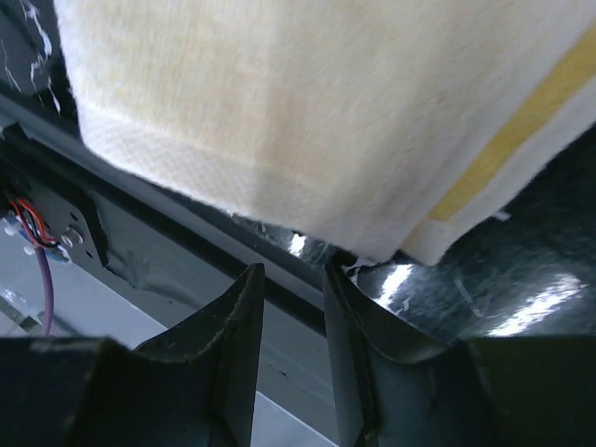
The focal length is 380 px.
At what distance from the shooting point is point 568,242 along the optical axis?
9.4cm

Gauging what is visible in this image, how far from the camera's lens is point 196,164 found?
10.8 centimetres

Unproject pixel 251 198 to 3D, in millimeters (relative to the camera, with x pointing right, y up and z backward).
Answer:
(-14, 7, -112)

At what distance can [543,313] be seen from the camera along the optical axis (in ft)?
0.364

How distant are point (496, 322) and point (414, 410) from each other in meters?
0.097

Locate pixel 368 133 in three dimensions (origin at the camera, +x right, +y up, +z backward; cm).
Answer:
(1.7, 2.2, -9.4)

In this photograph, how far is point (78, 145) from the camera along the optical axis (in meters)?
0.202

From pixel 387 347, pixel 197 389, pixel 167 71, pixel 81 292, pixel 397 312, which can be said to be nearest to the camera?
pixel 197 389

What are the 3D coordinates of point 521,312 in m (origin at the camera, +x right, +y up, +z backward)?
(0.068, -0.027, -0.115)

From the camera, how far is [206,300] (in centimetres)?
22.4

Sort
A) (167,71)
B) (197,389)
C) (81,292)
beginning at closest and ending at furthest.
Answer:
(197,389), (167,71), (81,292)

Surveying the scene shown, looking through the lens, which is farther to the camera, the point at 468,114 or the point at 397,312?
the point at 397,312

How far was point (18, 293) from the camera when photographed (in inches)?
22.80

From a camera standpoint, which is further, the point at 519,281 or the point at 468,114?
the point at 519,281

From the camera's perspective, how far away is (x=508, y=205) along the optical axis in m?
0.096

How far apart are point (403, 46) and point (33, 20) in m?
0.149

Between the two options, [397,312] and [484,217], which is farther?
[397,312]

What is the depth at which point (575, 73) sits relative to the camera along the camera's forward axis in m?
0.068

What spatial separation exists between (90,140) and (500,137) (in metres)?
0.108

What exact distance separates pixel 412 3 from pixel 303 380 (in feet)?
0.672

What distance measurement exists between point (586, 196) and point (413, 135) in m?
0.041

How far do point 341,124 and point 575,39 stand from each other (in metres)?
0.048

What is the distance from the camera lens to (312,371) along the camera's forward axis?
212 millimetres
